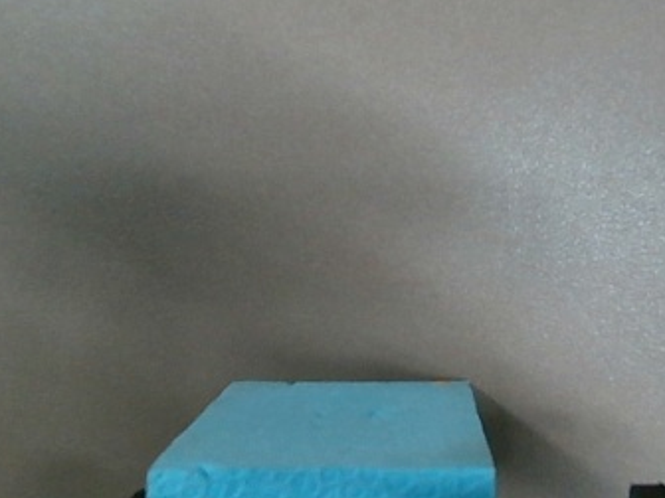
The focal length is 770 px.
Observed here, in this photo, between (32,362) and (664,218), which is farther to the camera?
(32,362)

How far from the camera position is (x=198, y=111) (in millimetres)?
188

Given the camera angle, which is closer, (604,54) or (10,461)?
(604,54)

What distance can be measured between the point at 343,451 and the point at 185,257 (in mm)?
74

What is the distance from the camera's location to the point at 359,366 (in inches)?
7.35

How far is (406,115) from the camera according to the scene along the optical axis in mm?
181

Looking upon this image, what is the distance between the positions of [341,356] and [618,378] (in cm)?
6.7

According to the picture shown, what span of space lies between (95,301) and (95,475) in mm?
42

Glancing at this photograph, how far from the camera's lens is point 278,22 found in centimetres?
18.4

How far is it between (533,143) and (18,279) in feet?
0.42

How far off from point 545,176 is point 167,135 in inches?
3.56

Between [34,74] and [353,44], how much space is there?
0.08 meters

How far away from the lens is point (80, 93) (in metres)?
0.19

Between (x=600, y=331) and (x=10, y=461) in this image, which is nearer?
(x=600, y=331)

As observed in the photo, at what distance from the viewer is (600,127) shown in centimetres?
17.5

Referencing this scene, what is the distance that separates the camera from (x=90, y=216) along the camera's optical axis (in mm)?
193

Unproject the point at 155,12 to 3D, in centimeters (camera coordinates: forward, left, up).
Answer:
(18.7, 4.1, 5.6)

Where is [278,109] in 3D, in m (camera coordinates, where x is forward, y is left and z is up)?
(0.185, 0.012, 0.033)

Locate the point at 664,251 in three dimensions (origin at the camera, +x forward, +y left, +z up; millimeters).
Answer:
(175, -80, -1)

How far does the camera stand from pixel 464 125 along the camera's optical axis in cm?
18.0

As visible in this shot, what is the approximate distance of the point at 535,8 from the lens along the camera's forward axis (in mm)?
175
